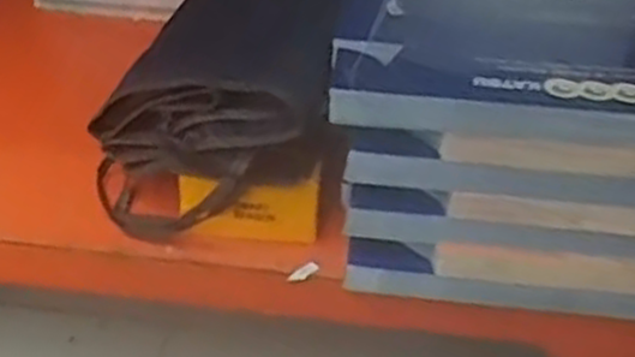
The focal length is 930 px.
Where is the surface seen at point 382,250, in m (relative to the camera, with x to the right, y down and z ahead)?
(0.039, 0.045, 0.586)

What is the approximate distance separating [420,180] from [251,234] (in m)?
0.131

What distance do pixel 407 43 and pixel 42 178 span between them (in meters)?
0.279

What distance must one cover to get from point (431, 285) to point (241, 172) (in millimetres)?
138

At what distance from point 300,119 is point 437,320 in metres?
0.170

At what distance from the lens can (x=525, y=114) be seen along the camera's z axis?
20.74 inches

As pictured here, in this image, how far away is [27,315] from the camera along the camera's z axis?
0.815 m

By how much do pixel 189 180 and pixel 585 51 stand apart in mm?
248

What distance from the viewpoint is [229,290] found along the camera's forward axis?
62.2 centimetres

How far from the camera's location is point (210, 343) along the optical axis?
0.766 metres

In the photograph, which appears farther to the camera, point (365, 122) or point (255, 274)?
point (255, 274)

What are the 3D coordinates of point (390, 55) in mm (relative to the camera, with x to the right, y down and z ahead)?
(41, -71, 559)

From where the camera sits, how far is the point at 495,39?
58.5 cm

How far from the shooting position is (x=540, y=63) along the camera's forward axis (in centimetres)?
56.7

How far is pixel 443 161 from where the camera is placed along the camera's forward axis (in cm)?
55.0

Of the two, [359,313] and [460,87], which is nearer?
[460,87]

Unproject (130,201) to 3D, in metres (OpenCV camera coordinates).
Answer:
(-0.134, 0.016, 0.654)

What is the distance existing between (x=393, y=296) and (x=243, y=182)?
0.400 ft

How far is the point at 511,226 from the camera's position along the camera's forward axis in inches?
22.49

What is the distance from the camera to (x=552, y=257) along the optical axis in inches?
22.86

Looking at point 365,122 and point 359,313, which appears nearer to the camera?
point 365,122
